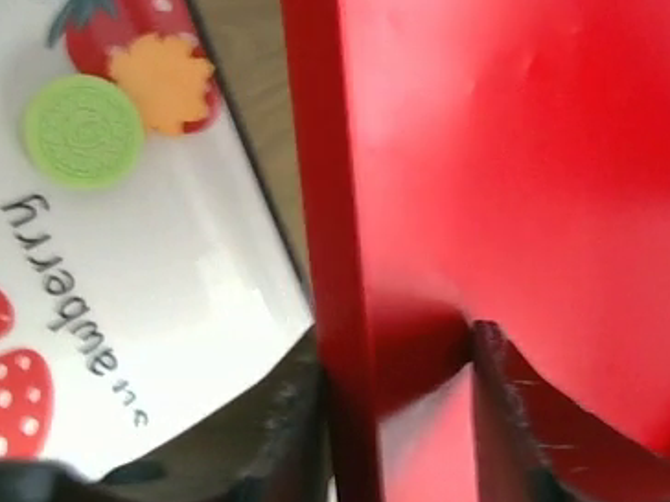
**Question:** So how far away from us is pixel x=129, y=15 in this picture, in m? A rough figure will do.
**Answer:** I'd say 0.31 m.

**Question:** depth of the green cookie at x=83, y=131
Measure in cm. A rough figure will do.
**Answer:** Roughly 29 cm.

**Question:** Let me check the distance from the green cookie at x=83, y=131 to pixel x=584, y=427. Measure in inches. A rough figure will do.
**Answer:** Around 10 in, point to point.

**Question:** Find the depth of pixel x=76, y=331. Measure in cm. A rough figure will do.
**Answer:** Estimated at 30 cm.

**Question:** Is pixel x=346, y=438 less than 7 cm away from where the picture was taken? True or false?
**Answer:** False.

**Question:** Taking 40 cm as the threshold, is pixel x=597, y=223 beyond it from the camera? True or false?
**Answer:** False.

